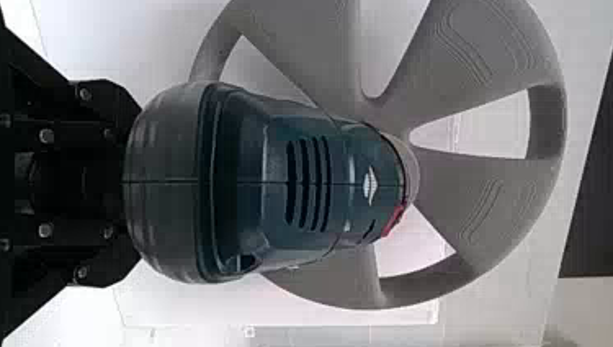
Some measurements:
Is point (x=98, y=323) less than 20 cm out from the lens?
no
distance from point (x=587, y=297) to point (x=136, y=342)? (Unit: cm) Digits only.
144.0
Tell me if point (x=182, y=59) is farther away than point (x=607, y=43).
no
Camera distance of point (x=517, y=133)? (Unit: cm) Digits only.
93.5
